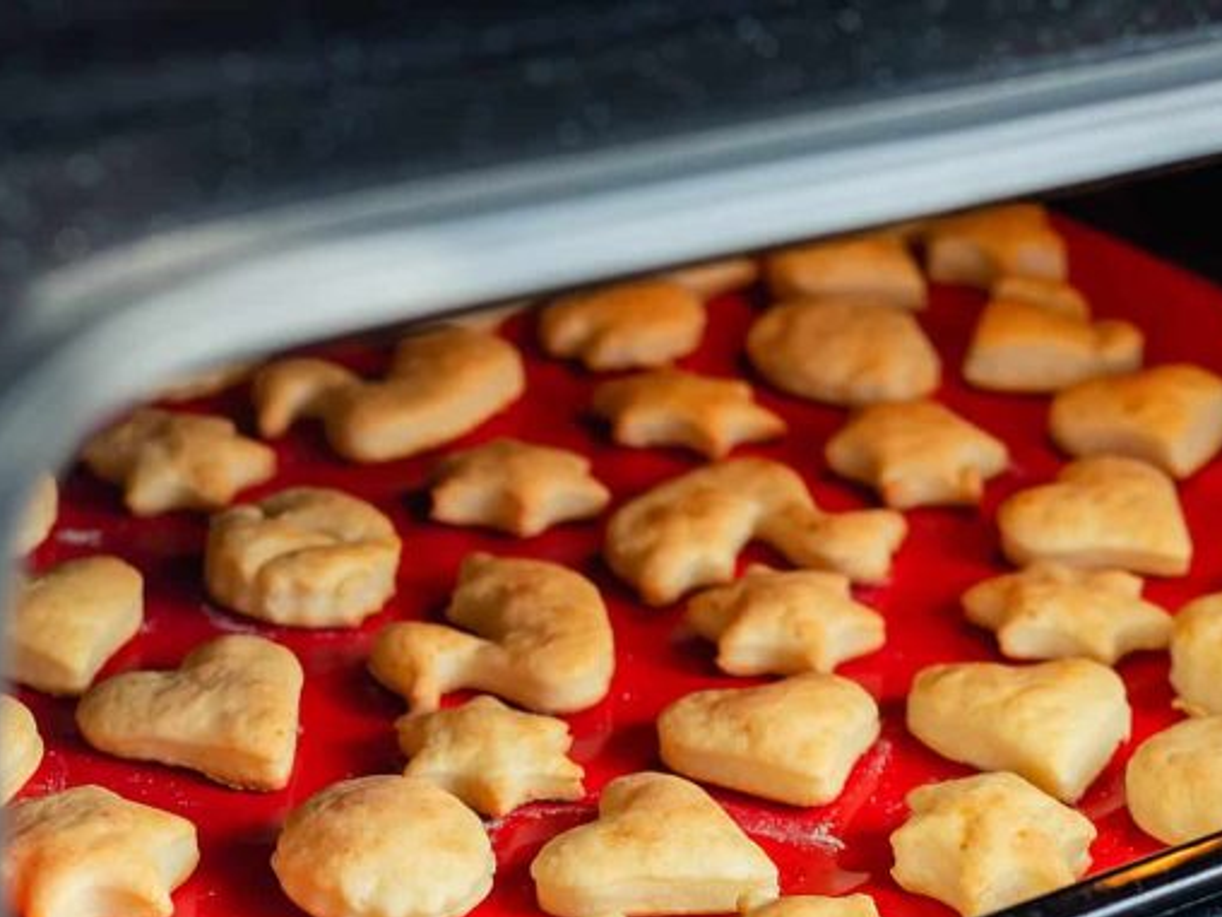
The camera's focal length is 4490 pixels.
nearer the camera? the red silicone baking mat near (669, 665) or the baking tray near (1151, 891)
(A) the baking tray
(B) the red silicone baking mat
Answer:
A
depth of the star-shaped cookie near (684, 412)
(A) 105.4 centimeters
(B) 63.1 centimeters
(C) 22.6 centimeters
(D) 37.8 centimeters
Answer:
A
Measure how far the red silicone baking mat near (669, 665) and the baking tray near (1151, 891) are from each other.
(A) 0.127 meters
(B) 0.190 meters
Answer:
B
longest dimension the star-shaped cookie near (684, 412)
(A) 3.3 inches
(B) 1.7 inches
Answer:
B
